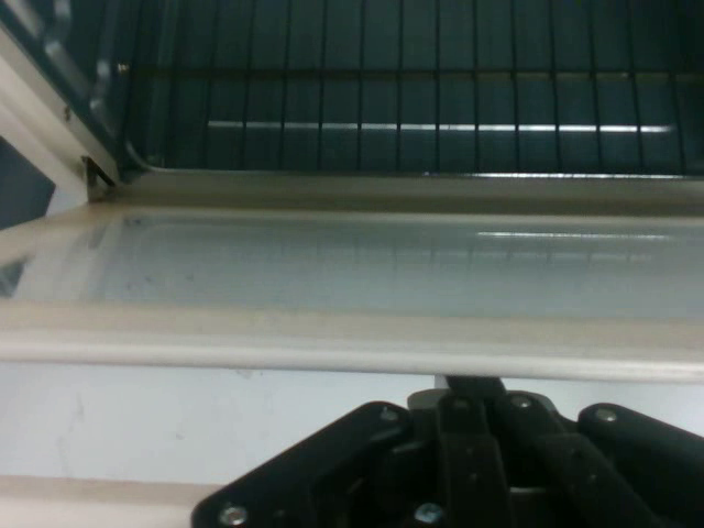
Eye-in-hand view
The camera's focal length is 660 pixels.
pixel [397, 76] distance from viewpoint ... 16.7 inches
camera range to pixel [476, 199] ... 14.7 inches
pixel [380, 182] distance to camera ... 14.7 inches
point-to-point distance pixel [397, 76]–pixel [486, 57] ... 2.3 inches
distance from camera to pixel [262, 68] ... 16.9 inches
